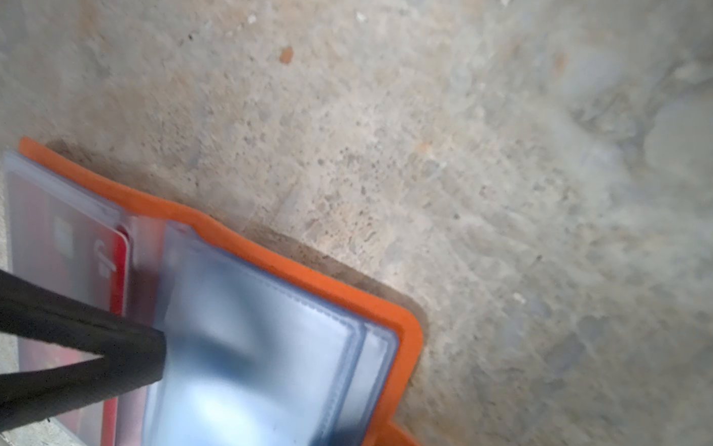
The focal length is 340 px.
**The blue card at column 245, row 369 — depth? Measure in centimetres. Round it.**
About 9 centimetres

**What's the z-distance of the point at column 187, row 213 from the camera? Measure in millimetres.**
About 98 millimetres

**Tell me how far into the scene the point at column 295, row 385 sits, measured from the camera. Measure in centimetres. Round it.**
About 9 centimetres

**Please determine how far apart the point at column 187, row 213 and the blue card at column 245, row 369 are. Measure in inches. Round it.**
About 2 inches

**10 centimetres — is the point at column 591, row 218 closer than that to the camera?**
Yes

